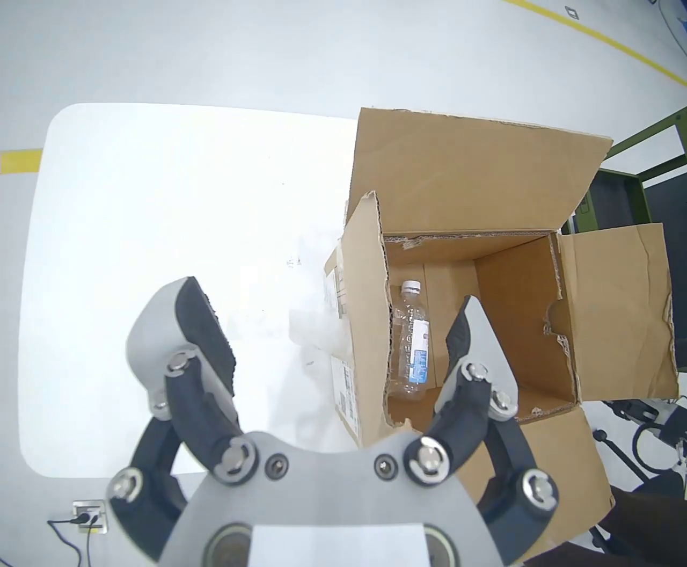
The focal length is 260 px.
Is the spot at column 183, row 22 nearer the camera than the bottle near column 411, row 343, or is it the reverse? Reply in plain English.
Comparing the spot at column 183, row 22 with the bottle near column 411, row 343, the nearer to the camera is the bottle near column 411, row 343.
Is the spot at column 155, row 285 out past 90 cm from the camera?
No.
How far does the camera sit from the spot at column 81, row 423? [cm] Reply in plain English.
The distance between the lens and the spot at column 81, row 423 is 34.0 cm.
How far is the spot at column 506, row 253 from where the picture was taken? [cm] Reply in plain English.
The depth of the spot at column 506, row 253 is 41.6 cm.
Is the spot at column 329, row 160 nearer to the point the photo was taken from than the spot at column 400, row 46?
Yes.
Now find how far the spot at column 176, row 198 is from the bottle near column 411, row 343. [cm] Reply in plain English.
The distance from the bottle near column 411, row 343 to the spot at column 176, row 198 is 43.5 cm.
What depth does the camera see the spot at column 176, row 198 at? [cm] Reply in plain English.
The z-distance from the camera to the spot at column 176, row 198 is 40.3 cm.
